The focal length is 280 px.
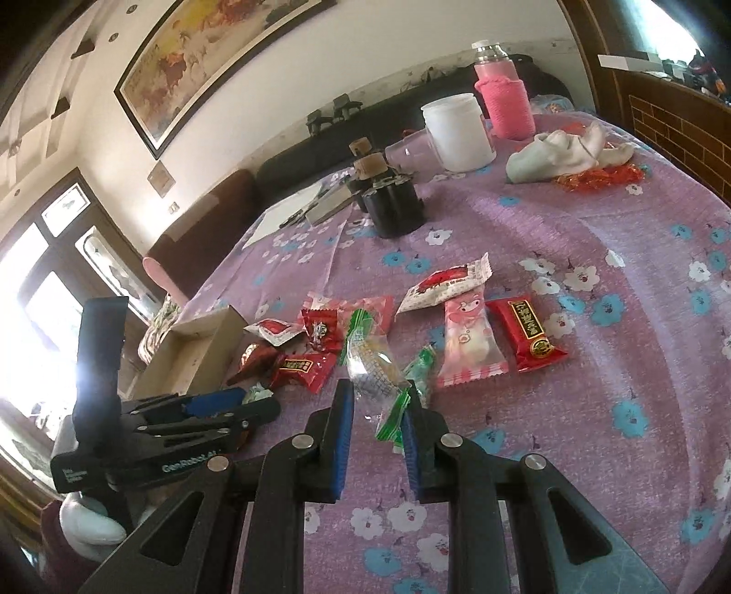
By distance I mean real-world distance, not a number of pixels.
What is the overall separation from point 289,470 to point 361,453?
0.102m

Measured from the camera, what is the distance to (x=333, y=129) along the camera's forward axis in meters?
1.283

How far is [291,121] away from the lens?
140.6cm

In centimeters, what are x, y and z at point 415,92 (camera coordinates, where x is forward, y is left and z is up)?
(108.4, -21.7, 111.8)

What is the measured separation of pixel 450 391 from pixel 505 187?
226 mm

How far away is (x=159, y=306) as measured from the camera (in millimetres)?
2654

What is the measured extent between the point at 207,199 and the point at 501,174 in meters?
1.670

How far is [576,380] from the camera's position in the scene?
121 mm

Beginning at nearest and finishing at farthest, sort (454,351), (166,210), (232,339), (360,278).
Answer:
(454,351), (360,278), (232,339), (166,210)

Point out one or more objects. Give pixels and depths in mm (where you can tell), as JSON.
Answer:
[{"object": "dark sofa", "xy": [293, 160], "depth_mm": 1416}, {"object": "clear green-edged packet", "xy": [373, 361]}]

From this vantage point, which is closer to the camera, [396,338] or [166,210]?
[396,338]

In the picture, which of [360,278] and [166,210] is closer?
[360,278]

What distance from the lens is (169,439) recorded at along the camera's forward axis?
0.112 meters

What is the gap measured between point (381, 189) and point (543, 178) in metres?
0.177

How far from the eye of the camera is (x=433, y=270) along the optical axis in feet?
0.789

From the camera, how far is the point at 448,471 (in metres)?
0.069

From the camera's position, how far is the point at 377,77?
1145 mm

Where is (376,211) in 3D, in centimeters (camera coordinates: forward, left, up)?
(28.3, -0.4, 10.8)
